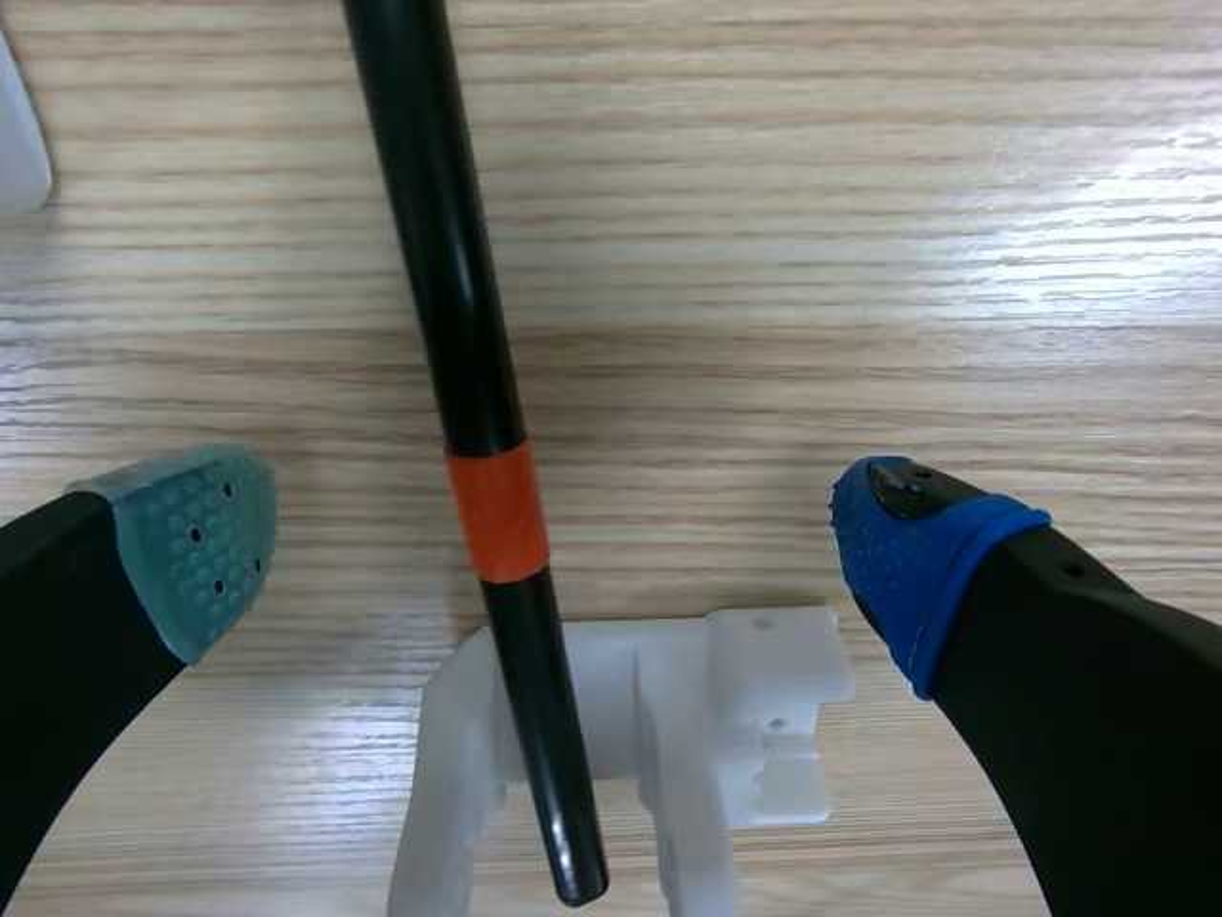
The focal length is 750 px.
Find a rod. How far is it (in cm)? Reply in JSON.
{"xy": [401, 37], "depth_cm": 8.6}
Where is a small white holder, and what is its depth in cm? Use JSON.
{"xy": [697, 705], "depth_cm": 14.6}
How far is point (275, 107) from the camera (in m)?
0.107
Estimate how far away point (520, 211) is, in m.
0.116
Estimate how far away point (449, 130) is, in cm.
9.1
